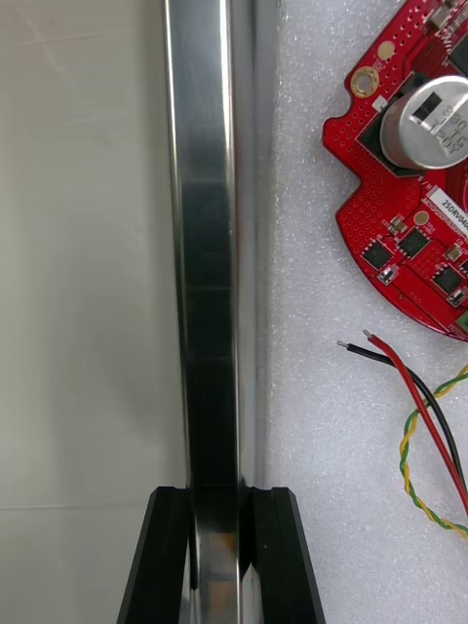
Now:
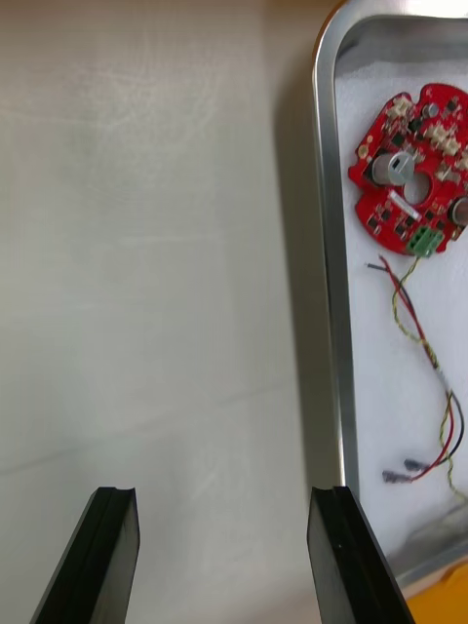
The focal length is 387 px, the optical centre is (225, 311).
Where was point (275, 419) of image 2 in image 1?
out of view
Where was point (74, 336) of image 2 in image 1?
out of view
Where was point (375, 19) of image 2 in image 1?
out of view
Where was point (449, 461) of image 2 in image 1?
out of view
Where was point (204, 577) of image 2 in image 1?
out of view
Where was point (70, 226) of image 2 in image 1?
out of view
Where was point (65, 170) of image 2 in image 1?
out of view
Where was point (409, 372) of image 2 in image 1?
out of view
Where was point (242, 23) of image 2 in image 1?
out of view
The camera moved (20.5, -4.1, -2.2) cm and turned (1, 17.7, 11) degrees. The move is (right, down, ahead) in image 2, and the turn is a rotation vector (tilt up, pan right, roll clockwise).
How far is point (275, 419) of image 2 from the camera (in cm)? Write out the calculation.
Match in image 1: out of view, so can't triangulate
Depth by eye ≈ 23.0 cm
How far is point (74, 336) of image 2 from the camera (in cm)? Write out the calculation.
Match in image 1: out of view, so can't triangulate
Depth by eye ≈ 17.7 cm
